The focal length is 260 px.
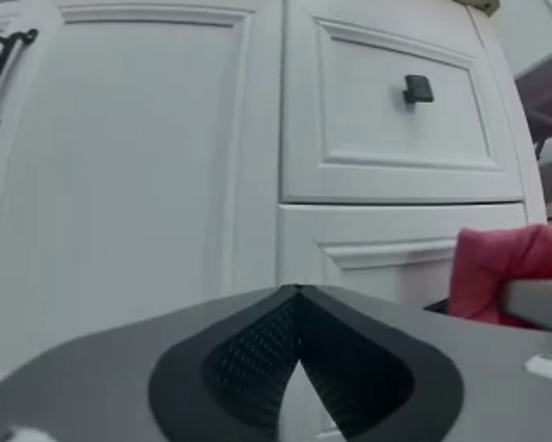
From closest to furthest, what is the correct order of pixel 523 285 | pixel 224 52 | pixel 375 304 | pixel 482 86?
pixel 375 304 → pixel 523 285 → pixel 224 52 → pixel 482 86

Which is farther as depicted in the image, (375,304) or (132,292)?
(132,292)

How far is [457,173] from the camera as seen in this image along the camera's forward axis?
0.711ft

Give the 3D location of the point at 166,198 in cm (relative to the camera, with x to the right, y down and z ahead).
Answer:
(-8.2, -1.5, 18.9)

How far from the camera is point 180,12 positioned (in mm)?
194

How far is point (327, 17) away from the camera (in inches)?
8.26

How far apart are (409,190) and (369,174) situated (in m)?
0.040

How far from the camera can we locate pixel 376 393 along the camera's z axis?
7.2 centimetres

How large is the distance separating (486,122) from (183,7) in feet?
1.179

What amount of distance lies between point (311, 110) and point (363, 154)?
0.194 ft

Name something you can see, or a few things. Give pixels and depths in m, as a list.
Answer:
- cloth [501,267]: 0.143 m

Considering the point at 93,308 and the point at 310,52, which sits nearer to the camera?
the point at 93,308

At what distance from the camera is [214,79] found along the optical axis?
7.76 inches

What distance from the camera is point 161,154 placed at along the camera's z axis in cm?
19.0

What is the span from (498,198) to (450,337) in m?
0.249

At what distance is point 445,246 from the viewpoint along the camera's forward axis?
8.22 inches

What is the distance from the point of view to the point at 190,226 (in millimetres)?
190

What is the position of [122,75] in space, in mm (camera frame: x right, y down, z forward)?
(-140, -121, 188)
